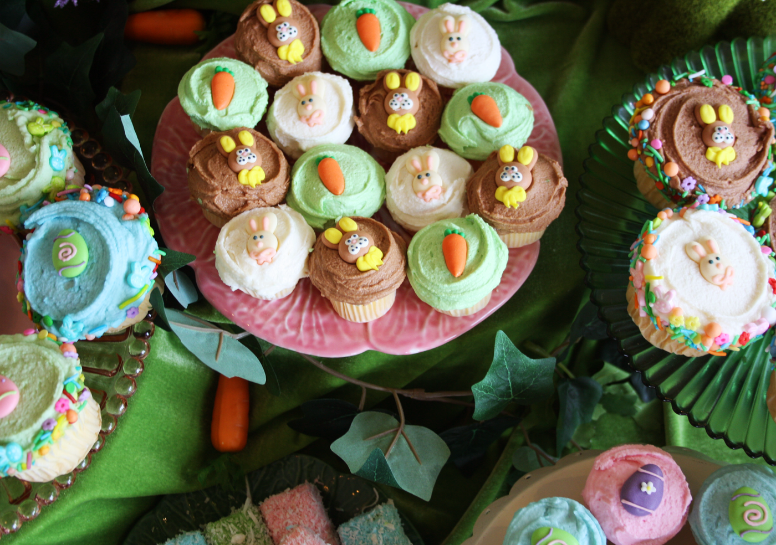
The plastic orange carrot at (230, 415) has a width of 2cm.
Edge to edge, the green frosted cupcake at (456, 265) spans 5cm.
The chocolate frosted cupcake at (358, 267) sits 35cm from the camera.
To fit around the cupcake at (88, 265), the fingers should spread 7cm.
